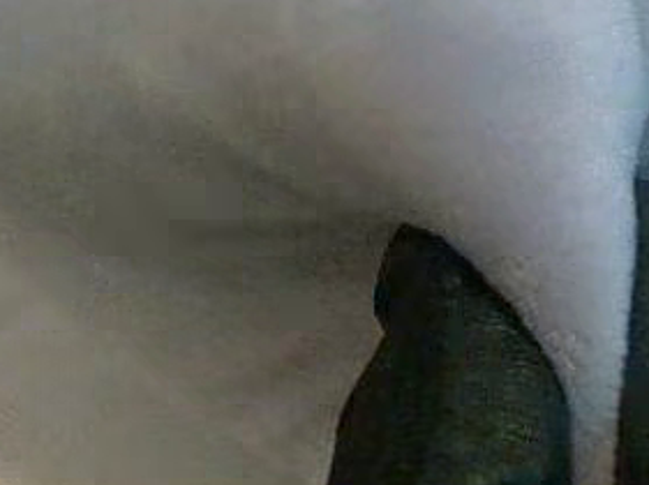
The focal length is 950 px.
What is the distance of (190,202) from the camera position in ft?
0.371

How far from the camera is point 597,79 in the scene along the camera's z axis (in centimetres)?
7.1

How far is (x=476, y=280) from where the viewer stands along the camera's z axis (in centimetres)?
7.0

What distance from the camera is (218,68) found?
8.8cm

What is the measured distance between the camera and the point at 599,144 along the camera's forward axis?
0.069m

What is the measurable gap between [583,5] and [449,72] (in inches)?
0.52

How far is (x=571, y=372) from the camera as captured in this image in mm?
66

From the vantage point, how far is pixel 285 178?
91 mm

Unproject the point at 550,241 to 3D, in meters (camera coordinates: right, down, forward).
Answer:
(0.016, 0.000, 0.067)

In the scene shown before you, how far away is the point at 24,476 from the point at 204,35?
0.235 m

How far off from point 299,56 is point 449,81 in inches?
0.58

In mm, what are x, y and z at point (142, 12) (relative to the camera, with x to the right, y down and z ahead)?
(-18, -23, 97)

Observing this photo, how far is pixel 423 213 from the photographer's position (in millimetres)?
74

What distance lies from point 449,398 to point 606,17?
0.111 ft

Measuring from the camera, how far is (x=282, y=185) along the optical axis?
0.306ft

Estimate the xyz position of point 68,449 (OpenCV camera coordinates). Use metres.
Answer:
(-0.073, 0.059, 0.298)
